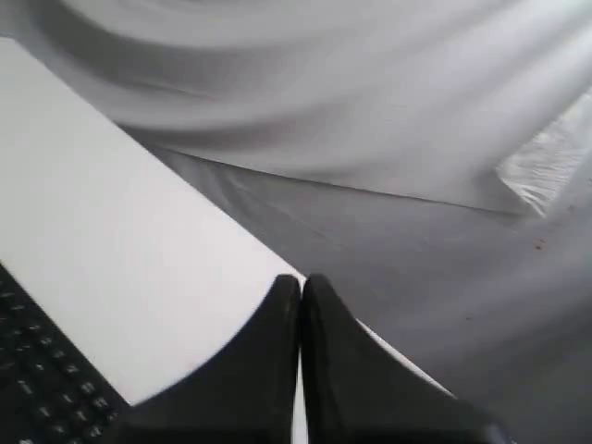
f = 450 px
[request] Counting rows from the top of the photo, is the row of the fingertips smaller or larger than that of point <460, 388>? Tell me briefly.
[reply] The row number is smaller for the fingertips.
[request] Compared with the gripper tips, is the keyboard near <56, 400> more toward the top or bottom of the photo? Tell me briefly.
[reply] The keyboard near <56, 400> is nearer the bottom of the photo than the gripper tips.
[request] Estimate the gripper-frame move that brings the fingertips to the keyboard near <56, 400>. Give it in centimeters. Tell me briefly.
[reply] You'd move 19.0cm left, 20.3cm down and 19.2cm forward.
